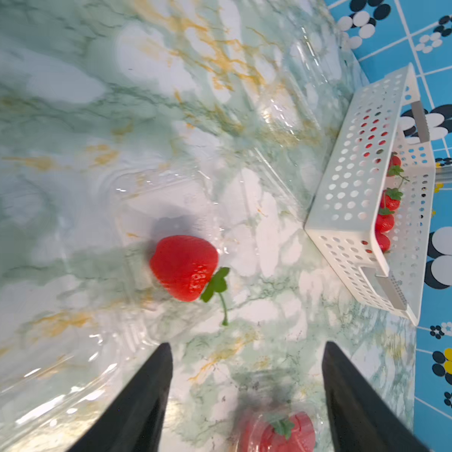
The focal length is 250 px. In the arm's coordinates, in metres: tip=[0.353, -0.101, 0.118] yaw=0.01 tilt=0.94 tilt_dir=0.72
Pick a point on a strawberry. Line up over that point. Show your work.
Strawberry: at (184, 261)
Where the gripper would land: (130, 305)
Offset right in the picture ≈ 0.023 m
Offset up in the picture ≈ 0.027 m
Picture right, in the arm's axes = (cos(yaw), sin(yaw)) = (cos(0.01), sin(0.01)) = (1.000, 0.010)
Picture up, in the arm's axes = (-sin(yaw), cos(yaw)) = (-0.010, 1.000)
Move = offset right × picture right + offset up × picture up = 0.023 × (1.000, 0.010) + 0.027 × (-0.010, 1.000) = (0.023, 0.027) m
Goal = tip + move = (0.353, -0.101) + (0.023, 0.027) = (0.376, -0.074) m
Distance to move = √(0.023² + 0.027²) = 0.035 m
Lined up before the move (within 0.02 m)? 0.035 ≥ 0.02, so no
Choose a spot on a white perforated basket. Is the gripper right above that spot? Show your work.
White perforated basket: at (382, 278)
Where the gripper would land: (130, 305)
Offset right in the picture ≈ 0.233 m
Offset up in the picture ≈ -0.001 m
Picture right, in the arm's axes = (cos(yaw), sin(yaw)) = (cos(0.01), sin(0.01)) = (1.000, 0.010)
Picture up, in the arm's axes = (-sin(yaw), cos(yaw)) = (-0.010, 1.000)
Move = offset right × picture right + offset up × picture up = 0.233 × (1.000, 0.010) + (-0.001) × (-0.010, 1.000) = (0.233, 0.001) m
Goal = tip + move = (0.353, -0.101) + (0.233, 0.001) = (0.586, -0.100) m
Distance to move = √(0.233² + 0.001²) = 0.233 m
Lined up (within 0.02 m)? 0.233 ≥ 0.02, so no
